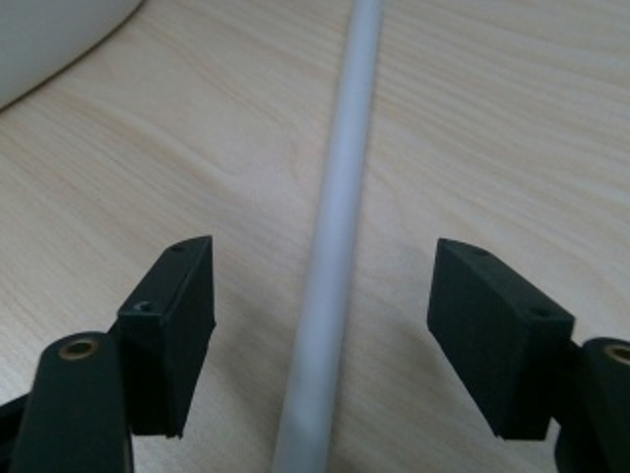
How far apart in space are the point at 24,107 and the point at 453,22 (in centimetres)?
17.3

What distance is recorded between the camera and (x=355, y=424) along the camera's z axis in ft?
0.342

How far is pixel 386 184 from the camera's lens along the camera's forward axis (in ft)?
0.456

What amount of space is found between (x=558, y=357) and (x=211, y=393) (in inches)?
3.00

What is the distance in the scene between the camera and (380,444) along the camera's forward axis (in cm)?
10.2

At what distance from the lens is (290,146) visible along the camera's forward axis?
14.5 cm

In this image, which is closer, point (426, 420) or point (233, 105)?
point (426, 420)

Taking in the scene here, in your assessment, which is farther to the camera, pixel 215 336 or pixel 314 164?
pixel 314 164

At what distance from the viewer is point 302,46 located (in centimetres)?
17.0

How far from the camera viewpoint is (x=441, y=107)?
0.156 meters

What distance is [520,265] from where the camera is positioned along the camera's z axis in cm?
12.7

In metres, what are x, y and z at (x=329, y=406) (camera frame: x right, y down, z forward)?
(0.003, 0.040, 0.101)

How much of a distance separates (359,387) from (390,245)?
4.2cm

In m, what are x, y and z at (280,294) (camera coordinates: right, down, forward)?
(-0.010, 0.016, 0.120)

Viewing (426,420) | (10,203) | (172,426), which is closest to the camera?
(172,426)

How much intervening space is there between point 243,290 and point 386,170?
61 mm

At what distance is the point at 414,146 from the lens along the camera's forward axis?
0.481 feet

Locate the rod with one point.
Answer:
(333,245)
